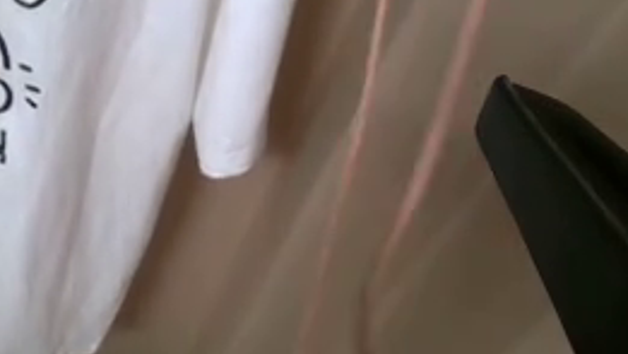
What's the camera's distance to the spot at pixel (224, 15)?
The spot at pixel (224, 15) sits 21.6 inches from the camera.
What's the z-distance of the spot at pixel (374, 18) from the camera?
The distance from the camera to the spot at pixel (374, 18) is 24.6 inches.
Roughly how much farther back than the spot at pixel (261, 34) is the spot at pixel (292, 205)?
The additional distance from the camera to the spot at pixel (292, 205), beyond the spot at pixel (261, 34), is 7.7 inches.
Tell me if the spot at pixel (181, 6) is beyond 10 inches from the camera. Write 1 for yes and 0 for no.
1
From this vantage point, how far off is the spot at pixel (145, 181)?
Relative to the camera, the spot at pixel (145, 181) sits at a depth of 26.8 inches.
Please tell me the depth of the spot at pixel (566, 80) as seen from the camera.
The picture puts the spot at pixel (566, 80) at a depth of 22.5 inches.
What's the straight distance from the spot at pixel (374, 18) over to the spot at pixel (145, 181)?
From the spot at pixel (374, 18) to the spot at pixel (145, 181) it is 9.4 inches.
